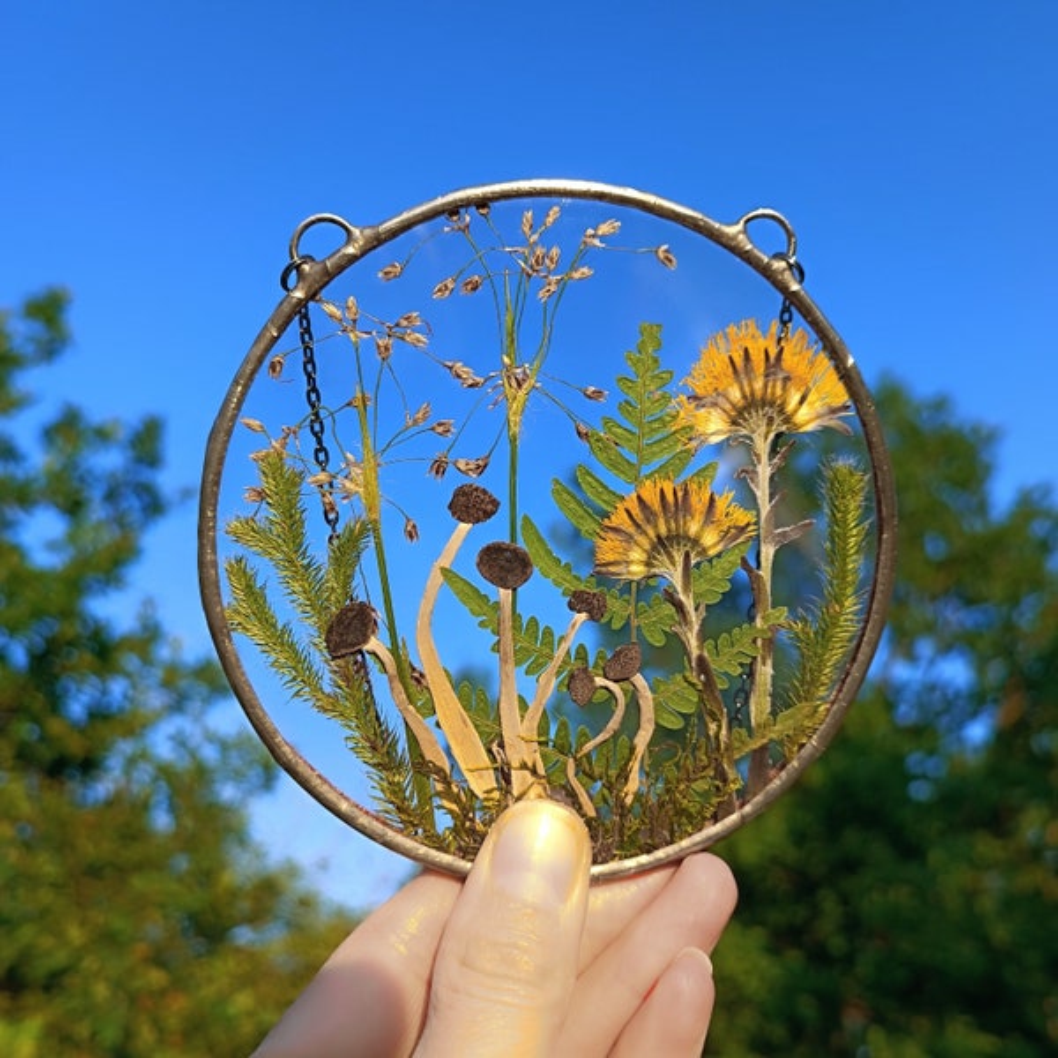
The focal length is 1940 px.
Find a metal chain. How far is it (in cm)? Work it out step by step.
Pixel: (314, 399)
Endpoints: (297, 258), (332, 540)
Size in the image = sqrt((332 - 297)^2 + (540 - 258)^2) = 284 px
Physical size ≈ 4.9 cm
Distance = focal length * physical size / size in the image = 1940 * 4.9 / 284 = 33.5 cm
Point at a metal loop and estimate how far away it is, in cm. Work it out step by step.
Pixel: (312, 224)
Endpoints: (291, 242), (351, 224)
Size in the image = sqrt((351 - 291)^2 + (242 - 224)^2) = 63 px
Physical size ≈ 1.1 cm
Distance = focal length * physical size / size in the image = 1940 * 1.1 / 63 = 33.9 cm
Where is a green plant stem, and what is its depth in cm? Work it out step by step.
Pixel: (762, 609)
Endpoints: (752, 796), (766, 432)
Size in the image = sqrt((766 - 752)^2 + (796 - 432)^2) = 364 px
Physical size ≈ 6.4 cm
Distance = focal length * physical size / size in the image = 1940 * 6.4 / 364 = 34.1 cm
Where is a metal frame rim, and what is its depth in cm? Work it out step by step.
Pixel: (383, 237)
Endpoints: (198, 538), (886, 448)
Size in the image = sqrt((886 - 198)^2 + (538 - 448)^2) = 694 px
Physical size ≈ 11.9 cm
Distance = focal length * physical size / size in the image = 1940 * 11.9 / 694 = 33.3 cm
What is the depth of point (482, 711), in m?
0.34
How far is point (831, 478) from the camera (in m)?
0.34
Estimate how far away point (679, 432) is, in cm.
33.7
